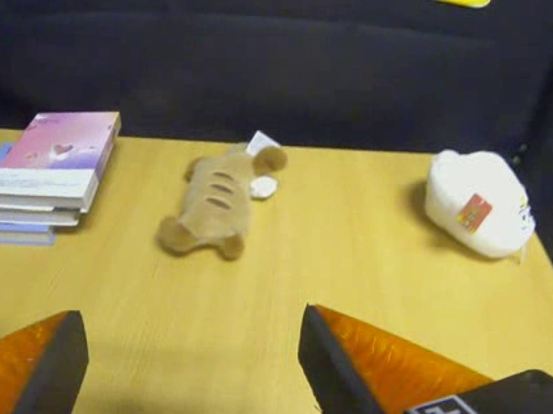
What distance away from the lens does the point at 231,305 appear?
1.704 ft

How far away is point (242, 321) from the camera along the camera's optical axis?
0.50 m

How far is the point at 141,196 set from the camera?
2.252ft

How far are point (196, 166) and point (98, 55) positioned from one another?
1.152 feet

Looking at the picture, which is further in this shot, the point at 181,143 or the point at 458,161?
the point at 181,143

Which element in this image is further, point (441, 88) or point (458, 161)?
point (441, 88)

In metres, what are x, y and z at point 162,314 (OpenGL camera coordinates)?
(-0.132, -0.154, -0.501)

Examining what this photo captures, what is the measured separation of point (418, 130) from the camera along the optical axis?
90.5 centimetres

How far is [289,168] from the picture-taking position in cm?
76.3

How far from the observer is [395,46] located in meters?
0.76

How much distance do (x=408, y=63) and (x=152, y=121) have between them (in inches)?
21.60

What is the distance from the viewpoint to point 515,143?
94.8 centimetres

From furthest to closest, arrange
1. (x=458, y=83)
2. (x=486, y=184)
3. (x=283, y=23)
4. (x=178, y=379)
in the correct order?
1. (x=458, y=83)
2. (x=283, y=23)
3. (x=486, y=184)
4. (x=178, y=379)

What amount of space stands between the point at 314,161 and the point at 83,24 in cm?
53.5

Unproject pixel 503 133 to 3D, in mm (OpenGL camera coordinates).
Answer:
(552, 176, -924)

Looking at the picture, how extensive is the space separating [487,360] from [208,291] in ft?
1.21

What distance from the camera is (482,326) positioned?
494 mm

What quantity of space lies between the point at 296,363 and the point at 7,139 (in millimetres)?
765

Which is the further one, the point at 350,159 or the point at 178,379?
the point at 350,159

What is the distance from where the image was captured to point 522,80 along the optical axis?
82.7cm

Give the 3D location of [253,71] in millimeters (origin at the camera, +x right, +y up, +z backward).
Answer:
(-39, 295, -789)

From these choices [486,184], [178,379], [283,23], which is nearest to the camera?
[178,379]

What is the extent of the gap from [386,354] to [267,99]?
30.44 inches
